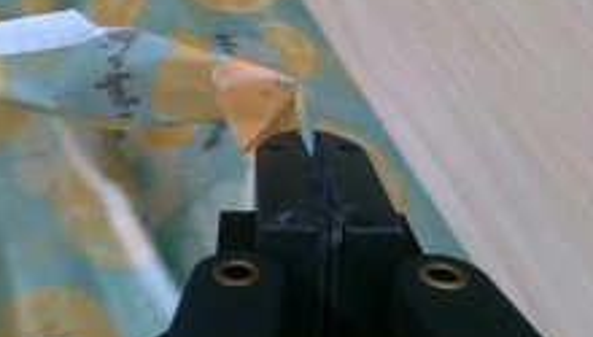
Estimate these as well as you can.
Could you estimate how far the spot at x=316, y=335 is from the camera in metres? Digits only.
0.083
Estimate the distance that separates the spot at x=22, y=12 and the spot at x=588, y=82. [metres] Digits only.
0.240
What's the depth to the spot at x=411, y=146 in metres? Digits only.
0.239
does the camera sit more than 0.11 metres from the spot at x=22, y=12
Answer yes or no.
yes
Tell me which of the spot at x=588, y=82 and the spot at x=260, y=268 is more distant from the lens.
spot at x=588, y=82
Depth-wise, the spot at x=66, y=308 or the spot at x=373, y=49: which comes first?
spot at x=66, y=308
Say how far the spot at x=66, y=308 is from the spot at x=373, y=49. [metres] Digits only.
0.165
